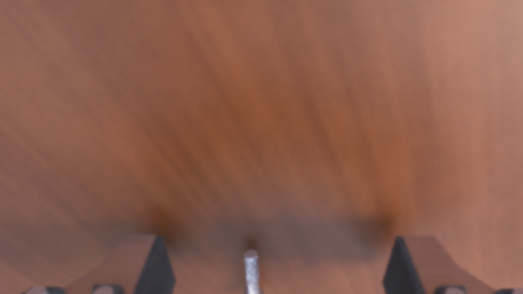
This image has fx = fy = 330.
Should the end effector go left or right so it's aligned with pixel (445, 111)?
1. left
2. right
2. right
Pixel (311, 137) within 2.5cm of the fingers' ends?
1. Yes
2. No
2. No
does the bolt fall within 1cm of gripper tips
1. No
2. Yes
1. No
